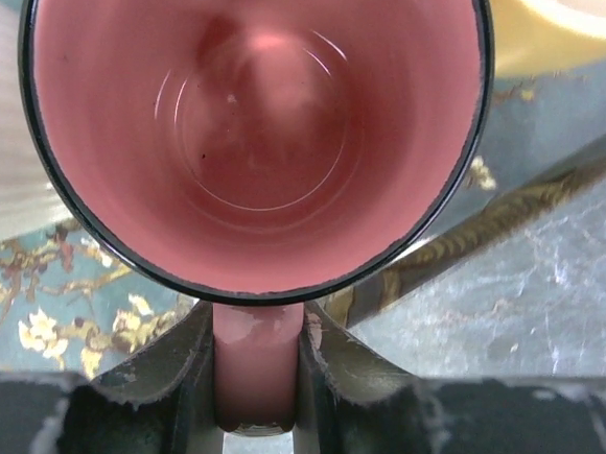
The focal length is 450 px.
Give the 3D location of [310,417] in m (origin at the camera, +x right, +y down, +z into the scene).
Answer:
(0.001, 0.036, 0.084)

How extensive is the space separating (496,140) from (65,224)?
0.20 m

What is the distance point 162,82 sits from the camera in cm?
12.3

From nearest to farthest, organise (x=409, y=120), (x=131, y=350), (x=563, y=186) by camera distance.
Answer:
(x=409, y=120)
(x=563, y=186)
(x=131, y=350)

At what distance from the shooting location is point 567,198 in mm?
193

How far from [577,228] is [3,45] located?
0.23 meters

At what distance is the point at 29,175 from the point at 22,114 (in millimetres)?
21

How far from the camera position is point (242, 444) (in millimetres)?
233

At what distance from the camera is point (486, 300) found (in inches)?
8.64

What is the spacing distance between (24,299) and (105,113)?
0.16 m

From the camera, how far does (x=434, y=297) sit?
0.22 metres

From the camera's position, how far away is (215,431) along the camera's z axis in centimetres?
10.1

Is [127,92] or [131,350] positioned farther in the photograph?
[131,350]

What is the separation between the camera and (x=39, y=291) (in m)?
0.21

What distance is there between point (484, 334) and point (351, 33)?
6.36 inches

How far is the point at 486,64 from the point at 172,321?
0.18m

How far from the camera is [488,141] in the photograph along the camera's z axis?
204 mm

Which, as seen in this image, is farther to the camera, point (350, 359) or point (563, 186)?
point (563, 186)

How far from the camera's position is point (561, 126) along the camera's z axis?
0.665 feet

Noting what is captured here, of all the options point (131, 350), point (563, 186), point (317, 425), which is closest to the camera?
point (317, 425)

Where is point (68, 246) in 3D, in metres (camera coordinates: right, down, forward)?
(-0.114, 0.010, 0.209)

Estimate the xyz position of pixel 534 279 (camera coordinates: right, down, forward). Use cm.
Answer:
(10.6, 2.4, 21.8)

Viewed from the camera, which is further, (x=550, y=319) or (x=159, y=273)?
(x=550, y=319)
